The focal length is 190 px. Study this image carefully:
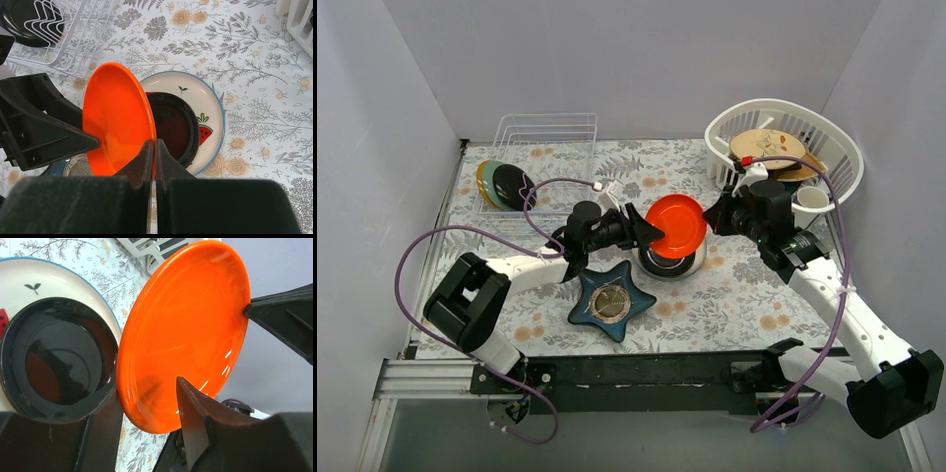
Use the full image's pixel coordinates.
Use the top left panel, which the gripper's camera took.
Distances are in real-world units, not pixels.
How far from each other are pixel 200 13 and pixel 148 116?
352 millimetres

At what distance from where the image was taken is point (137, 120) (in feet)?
0.616

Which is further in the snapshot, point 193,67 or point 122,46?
point 122,46

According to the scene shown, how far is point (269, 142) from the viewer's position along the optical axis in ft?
1.025

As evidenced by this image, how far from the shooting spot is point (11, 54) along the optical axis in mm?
606

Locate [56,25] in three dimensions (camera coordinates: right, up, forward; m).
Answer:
(-0.271, 0.255, 0.516)

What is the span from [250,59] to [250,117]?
4.27 inches

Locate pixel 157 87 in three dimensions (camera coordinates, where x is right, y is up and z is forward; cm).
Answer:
(0.2, 6.3, 37.9)

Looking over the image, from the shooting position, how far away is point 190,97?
355mm

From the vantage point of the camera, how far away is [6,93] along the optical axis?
187 mm

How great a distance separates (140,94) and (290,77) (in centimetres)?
29.5

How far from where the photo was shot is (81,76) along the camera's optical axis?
0.482m

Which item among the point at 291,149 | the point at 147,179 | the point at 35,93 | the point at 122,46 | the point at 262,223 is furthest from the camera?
the point at 122,46

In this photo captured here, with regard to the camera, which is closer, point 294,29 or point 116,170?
point 116,170

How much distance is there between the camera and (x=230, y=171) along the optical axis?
324 millimetres

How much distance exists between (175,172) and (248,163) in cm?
27.9

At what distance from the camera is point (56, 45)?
0.534 metres
